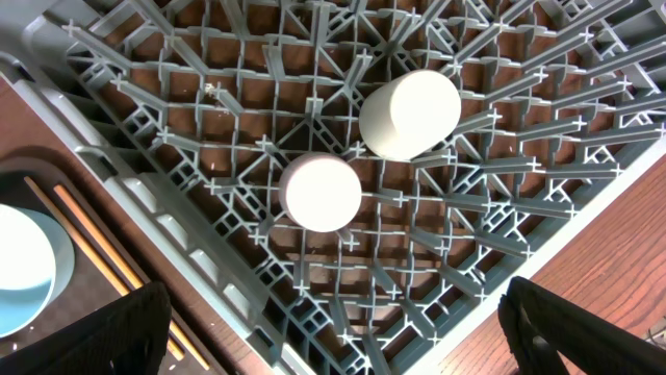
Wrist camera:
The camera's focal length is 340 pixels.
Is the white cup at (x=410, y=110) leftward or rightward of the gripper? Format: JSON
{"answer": "right"}
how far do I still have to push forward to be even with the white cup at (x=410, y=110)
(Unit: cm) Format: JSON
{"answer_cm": 18.7}
